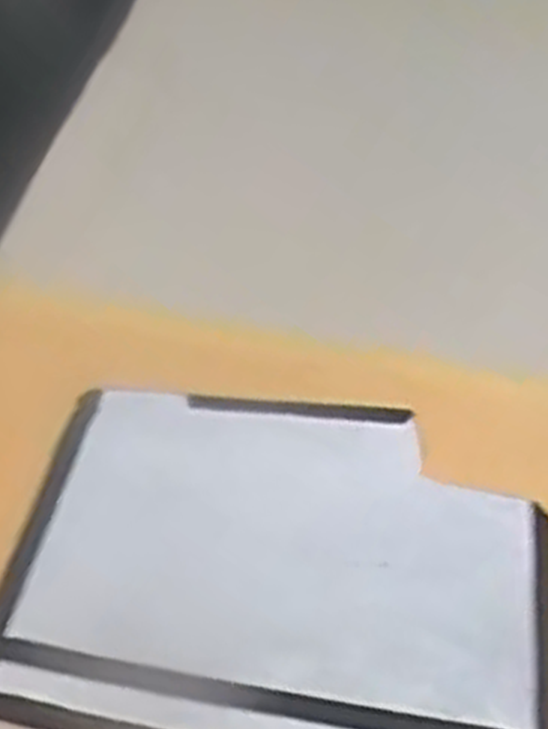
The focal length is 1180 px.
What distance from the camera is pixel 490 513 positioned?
40.1 cm

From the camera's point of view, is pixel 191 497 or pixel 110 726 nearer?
pixel 110 726

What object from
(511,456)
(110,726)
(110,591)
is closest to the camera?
(110,726)

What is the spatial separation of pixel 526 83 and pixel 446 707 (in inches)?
37.66

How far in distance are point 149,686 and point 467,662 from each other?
0.314 feet

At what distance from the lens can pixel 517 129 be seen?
4.096 feet

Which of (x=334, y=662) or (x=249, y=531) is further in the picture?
(x=249, y=531)

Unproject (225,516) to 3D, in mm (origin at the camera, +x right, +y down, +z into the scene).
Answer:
(-16, 51, 390)

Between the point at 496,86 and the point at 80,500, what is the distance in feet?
3.12

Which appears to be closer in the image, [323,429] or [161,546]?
[161,546]

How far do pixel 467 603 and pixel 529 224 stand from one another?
104.3 cm

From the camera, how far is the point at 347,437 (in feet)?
1.39

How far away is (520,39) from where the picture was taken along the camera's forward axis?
1161mm

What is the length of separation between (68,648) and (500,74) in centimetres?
99.9

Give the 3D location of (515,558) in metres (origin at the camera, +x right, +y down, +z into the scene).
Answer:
(0.078, 0.063, 0.383)

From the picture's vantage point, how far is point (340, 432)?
1.396ft

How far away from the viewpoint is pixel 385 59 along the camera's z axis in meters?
1.30

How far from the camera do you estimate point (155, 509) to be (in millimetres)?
389

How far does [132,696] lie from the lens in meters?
0.33

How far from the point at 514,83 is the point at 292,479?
0.89 m

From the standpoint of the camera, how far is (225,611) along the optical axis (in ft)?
1.18

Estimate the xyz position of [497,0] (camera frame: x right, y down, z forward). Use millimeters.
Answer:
(202, -329, 1142)

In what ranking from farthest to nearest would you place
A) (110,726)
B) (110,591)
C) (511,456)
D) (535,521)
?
(511,456) > (535,521) > (110,591) > (110,726)
